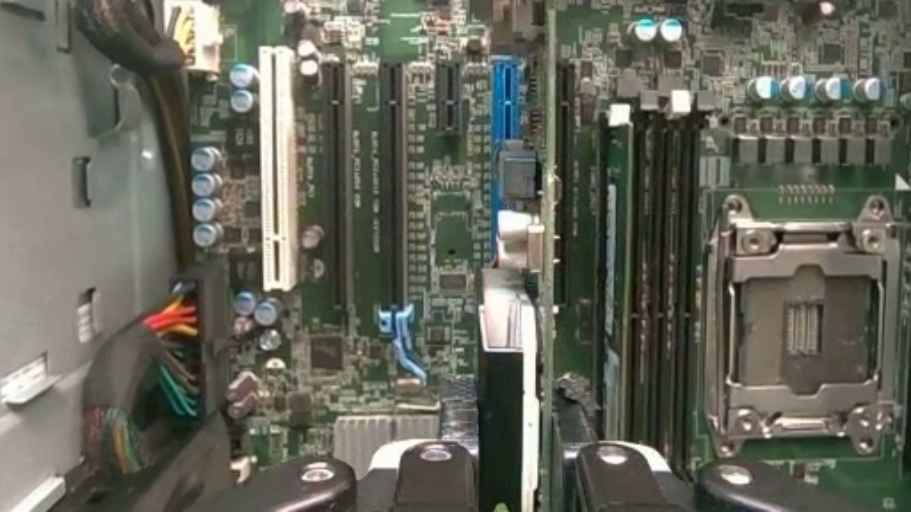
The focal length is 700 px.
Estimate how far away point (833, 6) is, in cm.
25.7
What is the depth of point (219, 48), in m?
0.252
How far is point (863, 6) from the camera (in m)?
0.262
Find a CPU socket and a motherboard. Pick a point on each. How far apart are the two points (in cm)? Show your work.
CPU socket: pixel (803, 294), depth ≈ 26.6 cm
Motherboard: pixel (767, 112), depth ≈ 26.3 cm
Difference across the image ≈ 7.1 cm
Depth difference = 26.6 - 26.3 = 0.3 cm
Total distance = √(difference across the image² + depth difference²) = √(7.1² + 0.3²) = 7.1 cm
